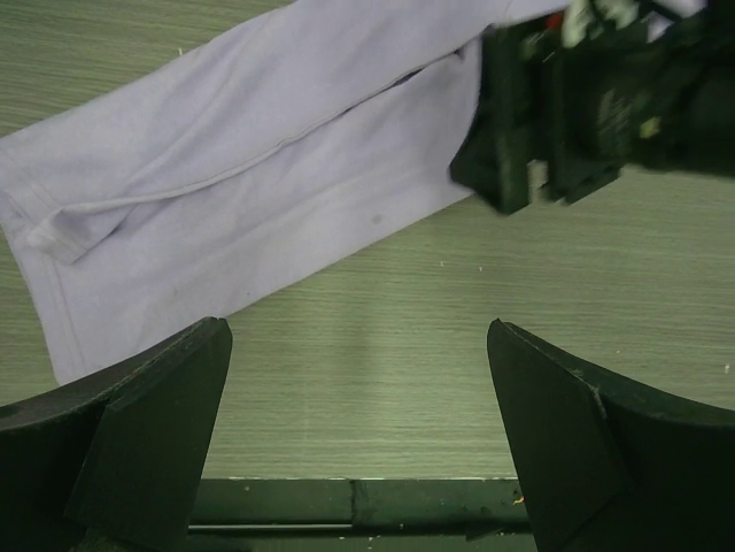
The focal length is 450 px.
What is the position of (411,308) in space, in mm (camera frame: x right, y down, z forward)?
(35, 25, 370)

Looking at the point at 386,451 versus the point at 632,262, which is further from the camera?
the point at 632,262

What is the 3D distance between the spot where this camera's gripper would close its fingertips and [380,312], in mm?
218

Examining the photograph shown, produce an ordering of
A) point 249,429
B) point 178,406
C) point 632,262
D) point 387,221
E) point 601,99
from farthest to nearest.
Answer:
point 632,262
point 387,221
point 249,429
point 601,99
point 178,406

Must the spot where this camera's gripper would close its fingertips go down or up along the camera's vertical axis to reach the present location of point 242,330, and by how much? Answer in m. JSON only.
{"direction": "down", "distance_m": 0.022}

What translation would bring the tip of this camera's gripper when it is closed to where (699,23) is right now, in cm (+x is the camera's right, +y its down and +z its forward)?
(11.9, -10.7, 0.7)

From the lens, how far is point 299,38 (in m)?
0.383

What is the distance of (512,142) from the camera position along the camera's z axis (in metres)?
0.238

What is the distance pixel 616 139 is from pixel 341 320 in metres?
0.227

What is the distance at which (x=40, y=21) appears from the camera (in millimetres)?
353

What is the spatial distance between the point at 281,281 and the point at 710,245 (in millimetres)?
398

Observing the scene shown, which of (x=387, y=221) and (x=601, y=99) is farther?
(x=387, y=221)

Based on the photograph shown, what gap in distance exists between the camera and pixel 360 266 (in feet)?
1.207

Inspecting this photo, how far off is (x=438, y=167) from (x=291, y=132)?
0.411 ft

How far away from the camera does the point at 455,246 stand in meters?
0.382

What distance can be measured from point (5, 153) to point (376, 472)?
0.373m

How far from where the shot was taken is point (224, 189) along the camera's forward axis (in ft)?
1.173

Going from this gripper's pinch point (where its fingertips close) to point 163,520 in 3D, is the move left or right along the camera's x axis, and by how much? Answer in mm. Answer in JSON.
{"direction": "left", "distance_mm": 43}

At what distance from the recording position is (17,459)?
5.9 cm

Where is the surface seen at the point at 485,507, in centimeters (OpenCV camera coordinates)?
(9.6, 18.8, 36.8)

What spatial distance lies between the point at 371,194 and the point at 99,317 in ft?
0.749

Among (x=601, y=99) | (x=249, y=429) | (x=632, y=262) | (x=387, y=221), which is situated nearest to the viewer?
(x=601, y=99)

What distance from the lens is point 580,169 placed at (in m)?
0.242

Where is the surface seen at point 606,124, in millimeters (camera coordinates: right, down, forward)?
(110, -71, 206)

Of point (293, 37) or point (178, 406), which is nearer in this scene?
point (178, 406)

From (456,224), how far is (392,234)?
0.058 meters

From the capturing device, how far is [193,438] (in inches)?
4.68
